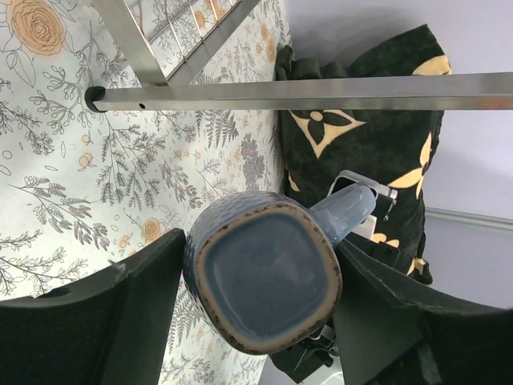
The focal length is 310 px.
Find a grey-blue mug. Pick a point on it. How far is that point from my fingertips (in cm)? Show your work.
Where the fingertips would meet: at (250, 235), depth ~ 14.9 cm
Grey-blue mug: at (262, 274), depth ~ 9.9 cm
Ahead = object depth - fingertip depth = 9.9 - 14.9 = -5.0 cm
Right of the fingertips ~ 0.5 cm
Down from the fingertips ~ 0.6 cm
Total distance = sqrt(ahead**2 + right**2 + down**2) = sqrt((-5.0)**2 + 0.5**2 + 0.6**2) = 5.1 cm
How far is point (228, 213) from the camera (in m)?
0.105
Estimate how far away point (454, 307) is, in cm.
6.1
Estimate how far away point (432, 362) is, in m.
0.056
